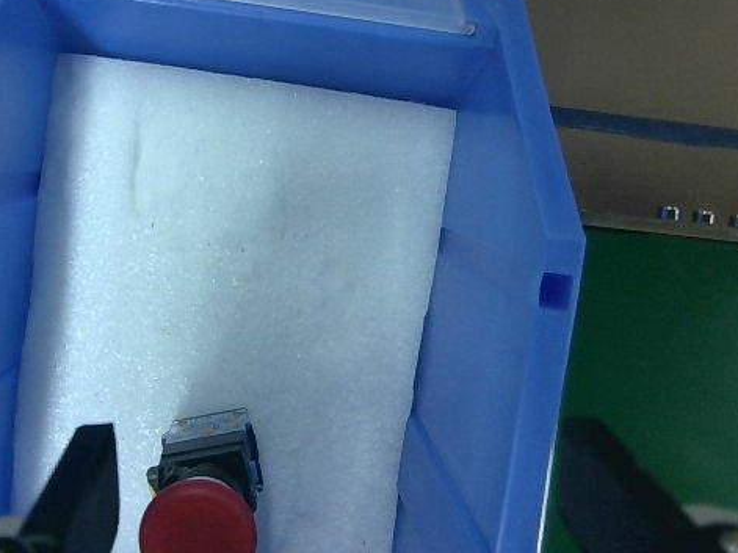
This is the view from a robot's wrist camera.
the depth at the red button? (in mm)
about 237 millimetres
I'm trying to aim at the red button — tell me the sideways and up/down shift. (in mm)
39 millimetres left and 60 millimetres down
